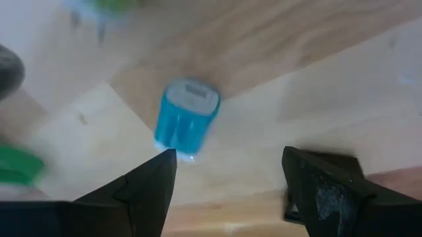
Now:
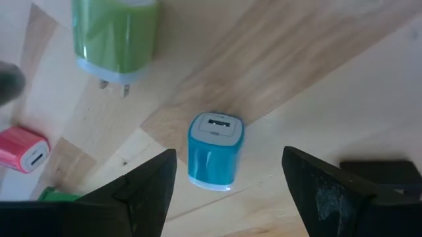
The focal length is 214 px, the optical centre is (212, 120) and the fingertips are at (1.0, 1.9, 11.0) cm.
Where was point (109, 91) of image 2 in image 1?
[79, 32]
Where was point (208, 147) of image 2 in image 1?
[182, 113]
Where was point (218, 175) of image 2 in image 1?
[185, 143]
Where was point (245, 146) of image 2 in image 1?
[216, 119]
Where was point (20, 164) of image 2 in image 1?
out of view
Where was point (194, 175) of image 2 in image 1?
[160, 139]
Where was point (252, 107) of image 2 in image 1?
[230, 82]
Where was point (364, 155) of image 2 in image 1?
[321, 147]
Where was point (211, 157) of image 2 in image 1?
[183, 124]
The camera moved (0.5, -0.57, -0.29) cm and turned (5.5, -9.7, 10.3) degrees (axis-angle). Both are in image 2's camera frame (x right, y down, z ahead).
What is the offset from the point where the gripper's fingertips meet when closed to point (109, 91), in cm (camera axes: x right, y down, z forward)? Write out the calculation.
Match in image 1: (79, 32)
Lens distortion: small
With the camera's turn undone = (79, 32) rotated by (-5.5, 9.7, -10.3) degrees = (118, 81)
Parallax in y = 81 - 91 = -10 px
Pixels from centre = 81 - 120 = -39 px
Depth = (focal length * move down - pixels from centre * move ahead) / parallax = (214 * (-0.57) - (-39) * (-0.29)) / (-10) = (-121.98 - 11.31) / (-10) = -133.29 / (-10) = 13.3 cm
Right of the camera = (x - centre x) * depth / focal length = (109 - 212) * 13.3 / 214 = -6.4 cm
Down from the camera = (y - centre y) * depth / focal length = (91 - 120) * 13.3 / 214 = -1.8 cm
Offset = (right, down, depth) - fingertips = (-6.4, -1.8, 13.3) - (1.0, 1.9, 11.0) = (-7.4, -3.7, 2.3) cm
Would the fingertips close on that exact spot? no
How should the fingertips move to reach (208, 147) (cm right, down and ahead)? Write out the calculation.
Match in image 1: (182, 113)
Lens distortion: small
With the camera's turn undone = (182, 113) rotated by (-5.5, 9.7, -10.3) degrees = (219, 136)
Parallax in x = 219 - 208 = 11 px
Pixels from centre = 219 - 212 = 7 px
Depth = (focal length * move right - pixels from centre * move ahead) / parallax = (214 * 0.5 - 7 * (-0.29)) / 11 = (107 - (-2.03)) / 11 = 109.03 / 11 = 9.9 cm
Right of the camera = (x - centre x) * depth / focal length = (208 - 212) * 9.9 / 214 = -0.2 cm
Down from the camera = (y - centre y) * depth / focal length = (147 - 120) * 9.9 / 214 = 1.2 cm
Offset = (right, down, depth) - fingertips = (-0.2, 1.2, 9.9) - (1.0, 1.9, 11.0) = (-1.2, -0.7, -1.1) cm
Would the fingertips close on that exact spot? yes
